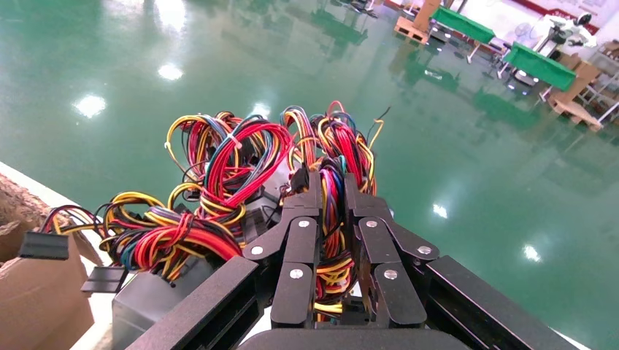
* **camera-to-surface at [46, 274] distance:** 30 cm.
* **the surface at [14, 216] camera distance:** 33 cm.
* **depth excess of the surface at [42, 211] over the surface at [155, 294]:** 7 cm.
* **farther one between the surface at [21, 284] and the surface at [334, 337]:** The surface at [21, 284].
